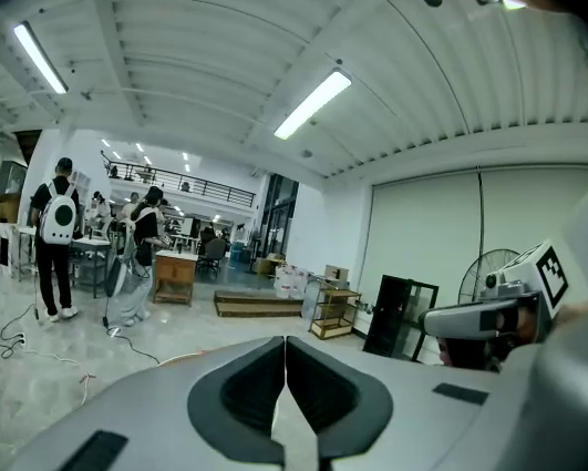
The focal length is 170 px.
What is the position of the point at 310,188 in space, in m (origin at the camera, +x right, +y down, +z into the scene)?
(0.441, -1.229, 4.381)

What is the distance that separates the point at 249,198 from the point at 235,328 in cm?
394.0

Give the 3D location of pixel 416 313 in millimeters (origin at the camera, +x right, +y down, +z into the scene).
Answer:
(1419, 848, 1568)

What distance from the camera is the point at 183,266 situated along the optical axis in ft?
6.941

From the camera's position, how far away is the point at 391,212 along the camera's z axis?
2.584 m

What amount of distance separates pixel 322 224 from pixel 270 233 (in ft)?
6.144

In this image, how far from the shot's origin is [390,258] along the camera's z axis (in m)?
2.430

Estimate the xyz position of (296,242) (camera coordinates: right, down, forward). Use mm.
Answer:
(61, 177, 4487)

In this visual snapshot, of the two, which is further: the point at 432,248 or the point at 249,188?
the point at 249,188

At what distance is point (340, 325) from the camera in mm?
2501

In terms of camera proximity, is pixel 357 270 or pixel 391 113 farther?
pixel 357 270

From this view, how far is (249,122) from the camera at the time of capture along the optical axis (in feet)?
7.360

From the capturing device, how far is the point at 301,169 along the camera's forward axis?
11.371 feet

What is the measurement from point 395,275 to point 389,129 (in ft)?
6.717

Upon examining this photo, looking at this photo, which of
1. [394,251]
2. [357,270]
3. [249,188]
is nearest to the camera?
[394,251]

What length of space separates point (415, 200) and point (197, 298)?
3.894 metres

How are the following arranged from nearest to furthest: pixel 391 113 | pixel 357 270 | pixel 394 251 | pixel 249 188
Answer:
pixel 391 113
pixel 394 251
pixel 357 270
pixel 249 188

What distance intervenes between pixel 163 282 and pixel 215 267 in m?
1.633

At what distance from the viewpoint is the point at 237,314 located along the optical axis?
224.4 centimetres

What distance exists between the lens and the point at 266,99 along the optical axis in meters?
1.785

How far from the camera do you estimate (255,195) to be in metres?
5.145

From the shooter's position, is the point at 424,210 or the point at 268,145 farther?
the point at 268,145

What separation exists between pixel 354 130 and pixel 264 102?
1.252 meters
